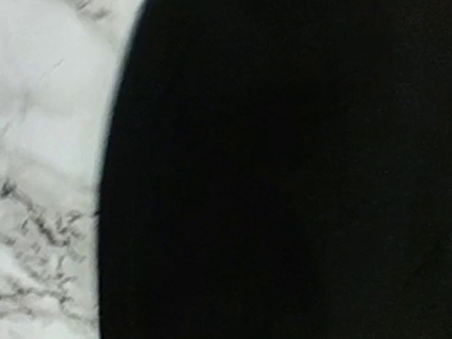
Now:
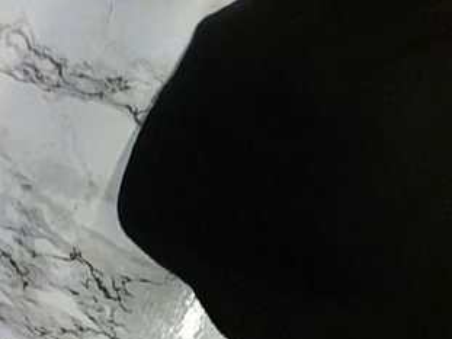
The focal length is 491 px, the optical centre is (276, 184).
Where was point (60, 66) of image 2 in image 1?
out of view
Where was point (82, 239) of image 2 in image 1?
[15, 167]
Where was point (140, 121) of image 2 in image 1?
[87, 14]
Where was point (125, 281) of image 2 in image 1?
[74, 218]
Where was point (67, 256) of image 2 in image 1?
out of view
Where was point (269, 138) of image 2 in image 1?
[240, 25]
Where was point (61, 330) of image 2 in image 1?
out of view
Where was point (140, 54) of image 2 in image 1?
out of view
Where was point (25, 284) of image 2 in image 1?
out of view
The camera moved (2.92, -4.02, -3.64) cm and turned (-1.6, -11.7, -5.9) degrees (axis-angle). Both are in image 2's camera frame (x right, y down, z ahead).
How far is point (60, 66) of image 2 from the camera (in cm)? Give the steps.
Same point in image 1: out of view, so can't triangulate
Estimated depth ≈ 18.5 cm
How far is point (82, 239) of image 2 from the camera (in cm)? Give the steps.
Same point in image 1: (15, 167)
Lens distortion: too large to triangulate
Estimated depth ≈ 19.7 cm
